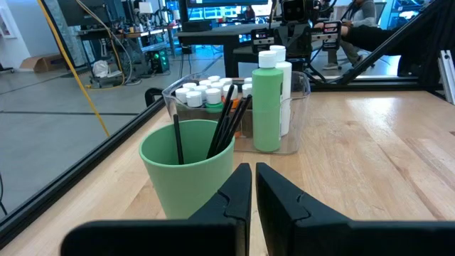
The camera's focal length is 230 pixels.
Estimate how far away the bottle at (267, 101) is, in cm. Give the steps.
True span: about 16.4 cm
Edges: (267, 50), (267, 151)
Span in pixels = 151 - 50 = 101 px
Distance from the camera = focal length * true span / span in pixels = 230 * 16.4 / 101 = 37.3 cm
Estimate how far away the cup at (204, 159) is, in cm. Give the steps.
True span: about 7.5 cm
Edges: (152, 182), (233, 147)
Span in pixels = sqrt((233 - 152)^2 + (182 - 147)^2) = 88 px
Distance from the camera = focal length * true span / span in pixels = 230 * 7.5 / 88 = 19.6 cm
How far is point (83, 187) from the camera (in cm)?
35.0
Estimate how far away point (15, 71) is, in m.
5.372
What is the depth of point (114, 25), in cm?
370.1
